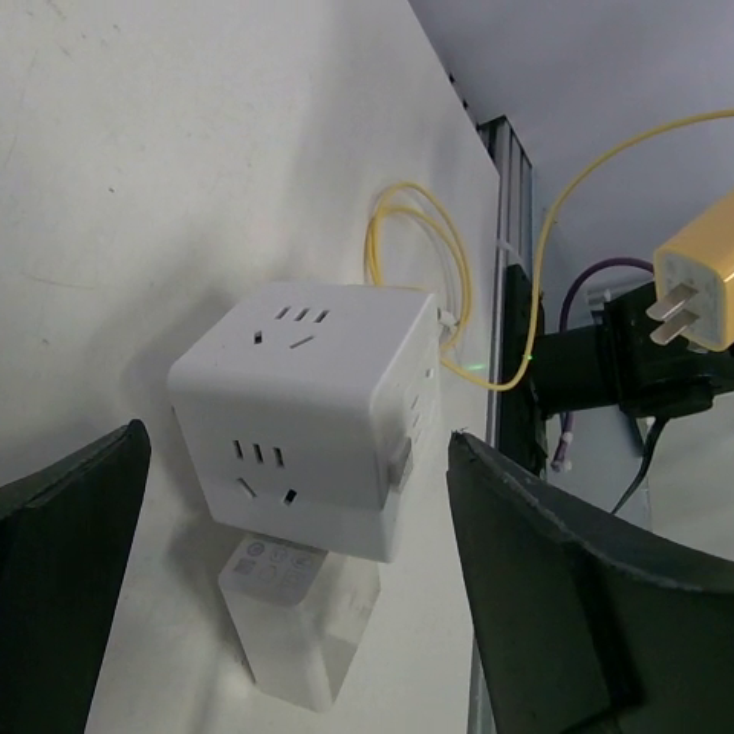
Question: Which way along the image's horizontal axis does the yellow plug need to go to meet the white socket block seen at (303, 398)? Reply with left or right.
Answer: left

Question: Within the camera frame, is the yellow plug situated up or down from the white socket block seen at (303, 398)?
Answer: up

